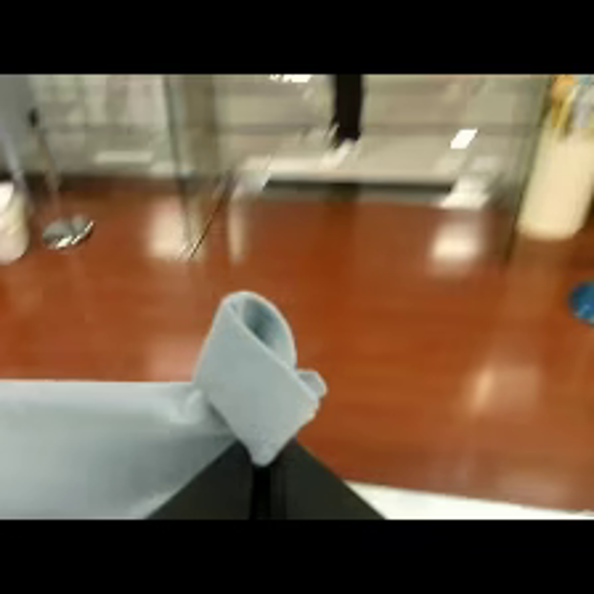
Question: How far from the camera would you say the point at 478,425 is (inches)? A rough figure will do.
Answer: 36

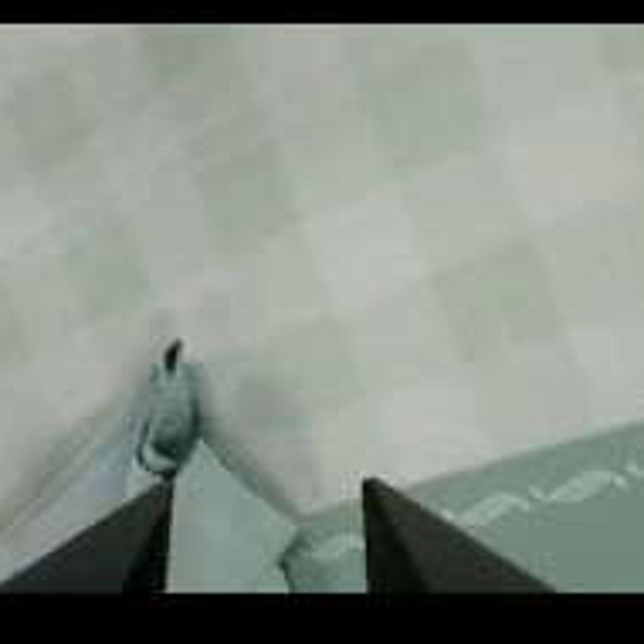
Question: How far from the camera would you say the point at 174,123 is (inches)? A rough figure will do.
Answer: 14

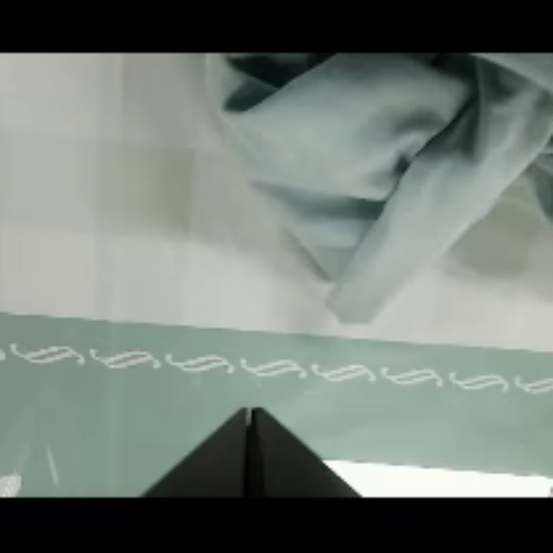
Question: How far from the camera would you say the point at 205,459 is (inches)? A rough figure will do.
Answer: 6

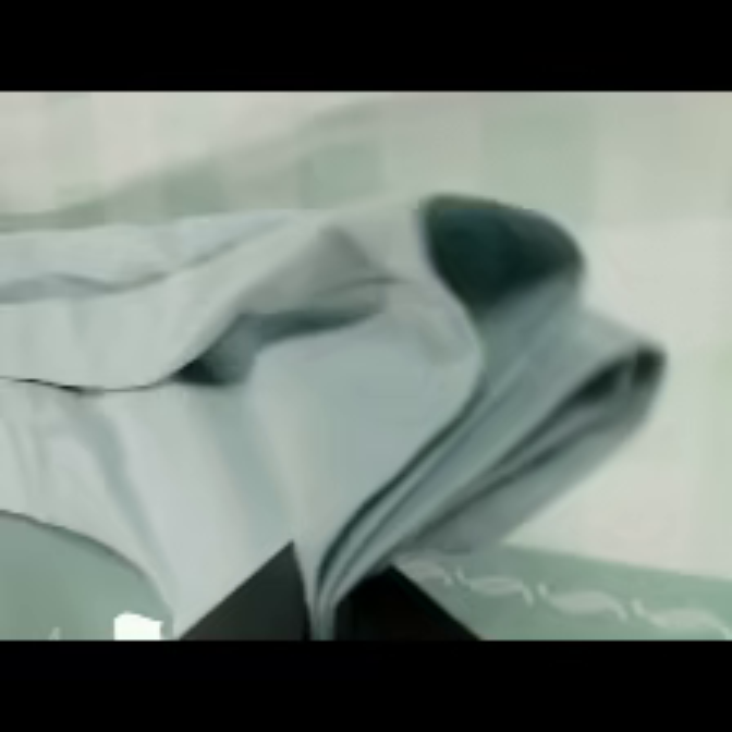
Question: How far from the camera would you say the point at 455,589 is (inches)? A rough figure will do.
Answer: 12

